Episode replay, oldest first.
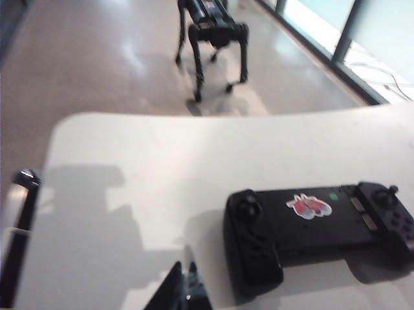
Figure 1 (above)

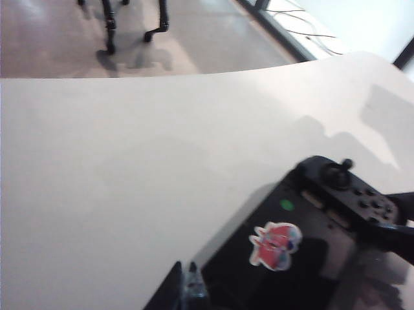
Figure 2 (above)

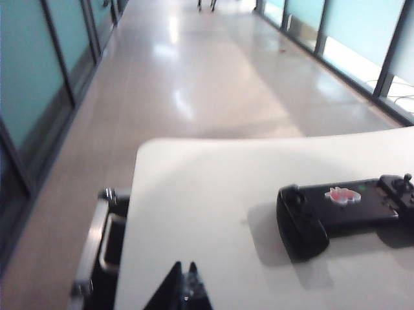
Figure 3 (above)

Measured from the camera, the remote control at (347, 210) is 42 cm away.
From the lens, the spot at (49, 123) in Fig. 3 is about 176 cm away.
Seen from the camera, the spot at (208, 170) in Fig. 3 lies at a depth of 53 cm.
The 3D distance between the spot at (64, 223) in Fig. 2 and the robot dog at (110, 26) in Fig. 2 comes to 127 cm.
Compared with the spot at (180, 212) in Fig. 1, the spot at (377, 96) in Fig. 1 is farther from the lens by 156 cm.
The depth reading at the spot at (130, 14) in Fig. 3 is 476 cm.
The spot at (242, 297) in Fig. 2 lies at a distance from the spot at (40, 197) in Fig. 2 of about 17 cm.
